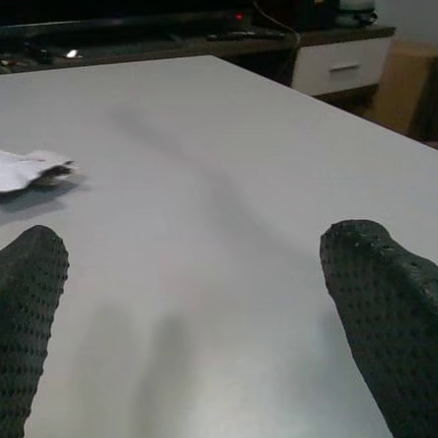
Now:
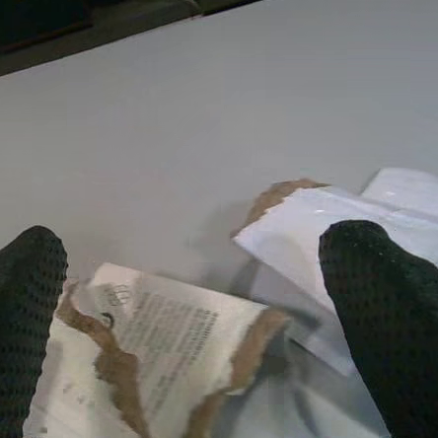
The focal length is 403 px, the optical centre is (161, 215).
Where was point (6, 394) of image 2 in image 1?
on the gripper
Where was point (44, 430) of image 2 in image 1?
out of view
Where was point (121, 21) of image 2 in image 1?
out of view
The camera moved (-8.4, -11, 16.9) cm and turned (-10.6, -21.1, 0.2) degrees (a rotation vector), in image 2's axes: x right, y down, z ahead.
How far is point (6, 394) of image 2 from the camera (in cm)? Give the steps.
Match in image 1: it moves with the camera, so can't triangulate
Depth by eye ≈ 6.7 cm
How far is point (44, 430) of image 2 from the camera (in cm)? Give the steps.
Match in image 1: out of view, so can't triangulate
Depth by eye ≈ 12.1 cm
